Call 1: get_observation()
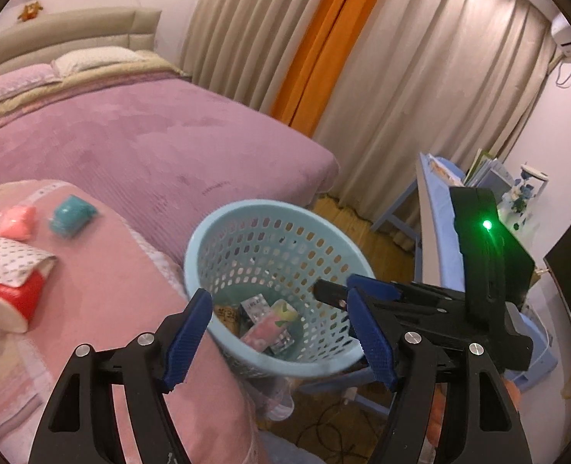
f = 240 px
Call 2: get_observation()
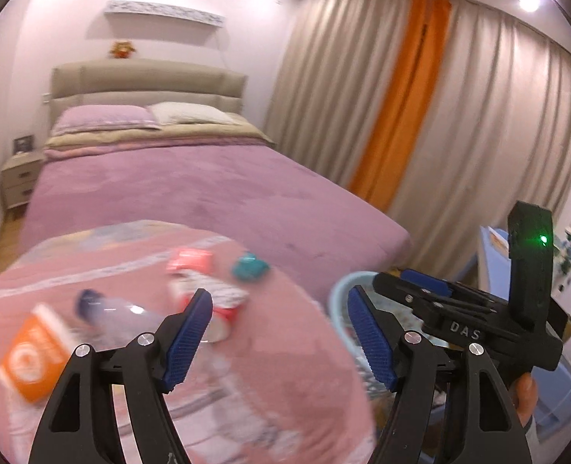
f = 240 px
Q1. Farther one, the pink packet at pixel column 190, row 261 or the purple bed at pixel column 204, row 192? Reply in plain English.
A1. Of the pink packet at pixel column 190, row 261 and the purple bed at pixel column 204, row 192, the camera is farther from the purple bed.

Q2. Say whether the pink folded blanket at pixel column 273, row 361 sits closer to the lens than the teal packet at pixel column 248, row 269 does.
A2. Yes.

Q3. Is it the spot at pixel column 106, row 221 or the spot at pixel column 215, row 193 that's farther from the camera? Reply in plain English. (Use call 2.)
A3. For the spot at pixel column 106, row 221 versus the spot at pixel column 215, row 193, the deeper object is the spot at pixel column 215, row 193.

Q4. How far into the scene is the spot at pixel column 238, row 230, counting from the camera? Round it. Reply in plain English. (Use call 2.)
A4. The depth of the spot at pixel column 238, row 230 is 79 centimetres.

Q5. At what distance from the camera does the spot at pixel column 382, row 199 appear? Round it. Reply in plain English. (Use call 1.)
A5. The spot at pixel column 382, row 199 has a depth from the camera of 169 centimetres.

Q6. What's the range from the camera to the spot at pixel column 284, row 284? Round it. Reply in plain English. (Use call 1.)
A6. The spot at pixel column 284, row 284 has a depth from the camera of 46 centimetres.

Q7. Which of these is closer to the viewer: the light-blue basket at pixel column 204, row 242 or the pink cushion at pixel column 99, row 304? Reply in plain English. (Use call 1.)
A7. Of the two, the light-blue basket at pixel column 204, row 242 and the pink cushion at pixel column 99, row 304, the one nearest the camera is the pink cushion.

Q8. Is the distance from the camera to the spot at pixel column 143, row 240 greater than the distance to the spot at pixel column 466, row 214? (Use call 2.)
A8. No.

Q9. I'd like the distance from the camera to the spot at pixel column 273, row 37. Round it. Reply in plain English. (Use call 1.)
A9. The distance between the lens and the spot at pixel column 273, row 37 is 142 centimetres.

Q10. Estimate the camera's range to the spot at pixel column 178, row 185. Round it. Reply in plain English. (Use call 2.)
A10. Looking through the camera, the spot at pixel column 178, row 185 is about 95 centimetres away.

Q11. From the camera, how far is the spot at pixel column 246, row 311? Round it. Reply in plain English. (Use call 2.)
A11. Looking through the camera, the spot at pixel column 246, row 311 is about 31 centimetres away.

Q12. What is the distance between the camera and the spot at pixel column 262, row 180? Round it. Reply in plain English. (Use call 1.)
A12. From the lens, the spot at pixel column 262, row 180 is about 74 centimetres away.

